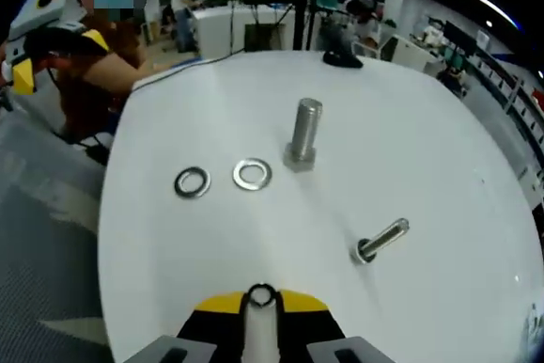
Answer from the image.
Check whether the small washer at 250,162 measures more than 3.1 inches from side to side. (yes/no) Answer: no
How far into the scene is the small washer at 250,162, counting from the camera, in inches? Answer: 7.5
